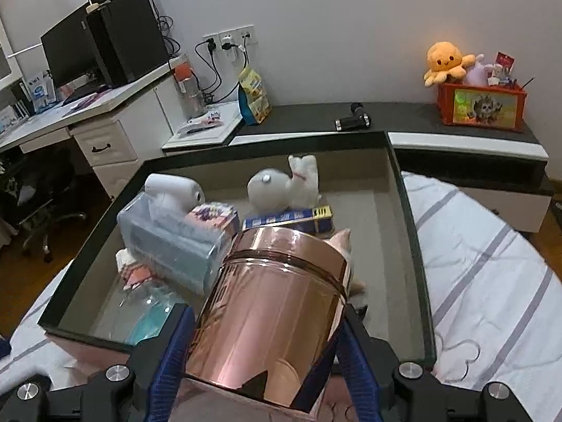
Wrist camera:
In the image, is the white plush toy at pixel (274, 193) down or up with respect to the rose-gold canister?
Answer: up
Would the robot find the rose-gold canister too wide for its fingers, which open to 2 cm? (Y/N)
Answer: Y
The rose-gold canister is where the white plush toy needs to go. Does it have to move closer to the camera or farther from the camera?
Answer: closer
